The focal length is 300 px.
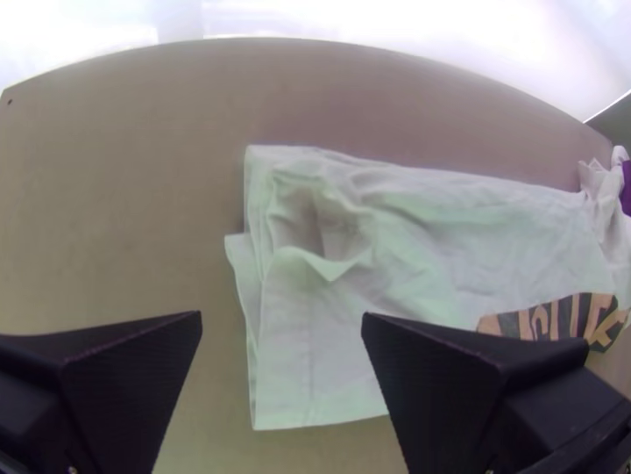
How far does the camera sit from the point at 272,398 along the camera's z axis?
145 millimetres

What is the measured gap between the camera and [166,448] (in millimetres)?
149

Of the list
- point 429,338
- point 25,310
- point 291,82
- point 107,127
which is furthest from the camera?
point 291,82

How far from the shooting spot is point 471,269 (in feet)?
0.685

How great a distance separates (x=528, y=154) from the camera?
305 millimetres

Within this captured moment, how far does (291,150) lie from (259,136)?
0.030m

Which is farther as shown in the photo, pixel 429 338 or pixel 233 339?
pixel 233 339

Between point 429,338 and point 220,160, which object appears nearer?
point 429,338

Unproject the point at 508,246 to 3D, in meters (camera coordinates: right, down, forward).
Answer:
(0.169, 0.007, 0.224)

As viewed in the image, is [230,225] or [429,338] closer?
[429,338]

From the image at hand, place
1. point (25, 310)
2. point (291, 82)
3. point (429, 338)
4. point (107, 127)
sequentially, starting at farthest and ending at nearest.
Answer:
point (291, 82)
point (107, 127)
point (25, 310)
point (429, 338)

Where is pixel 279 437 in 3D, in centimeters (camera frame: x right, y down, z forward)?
(-2.1, 13.5, 17.1)

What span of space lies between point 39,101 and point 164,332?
283mm

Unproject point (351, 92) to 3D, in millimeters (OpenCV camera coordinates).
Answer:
(35, -128, 248)

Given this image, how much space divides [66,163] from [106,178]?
0.149 feet

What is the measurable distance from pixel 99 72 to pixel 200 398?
11.33 inches

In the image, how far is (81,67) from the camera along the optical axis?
191 millimetres

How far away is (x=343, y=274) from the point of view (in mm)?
168

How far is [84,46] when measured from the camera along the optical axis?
19.5cm

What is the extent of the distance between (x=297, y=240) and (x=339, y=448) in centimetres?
15.3

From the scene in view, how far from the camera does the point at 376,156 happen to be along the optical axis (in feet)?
0.778

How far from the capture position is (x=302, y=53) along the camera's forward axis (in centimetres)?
24.7

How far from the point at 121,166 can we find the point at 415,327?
21.4 cm
